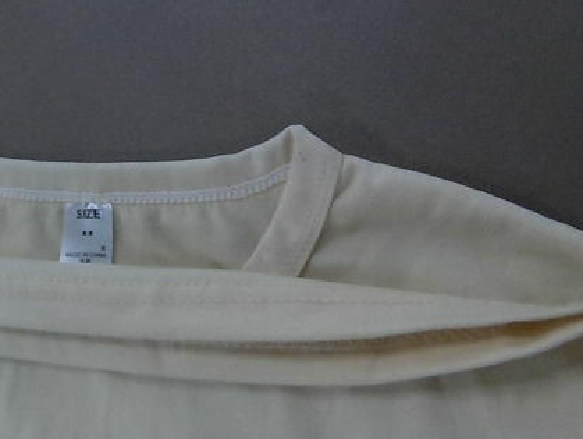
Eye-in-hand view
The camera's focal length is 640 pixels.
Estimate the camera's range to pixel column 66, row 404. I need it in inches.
approx. 9.7 inches
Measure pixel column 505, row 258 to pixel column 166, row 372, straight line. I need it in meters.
approx. 0.127 meters
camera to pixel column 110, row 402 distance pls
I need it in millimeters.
approx. 243 millimeters
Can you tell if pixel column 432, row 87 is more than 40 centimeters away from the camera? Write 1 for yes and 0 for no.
0
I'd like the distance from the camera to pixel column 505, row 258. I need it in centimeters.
approx. 21.4 centimeters
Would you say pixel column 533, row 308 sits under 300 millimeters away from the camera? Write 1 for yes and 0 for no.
1
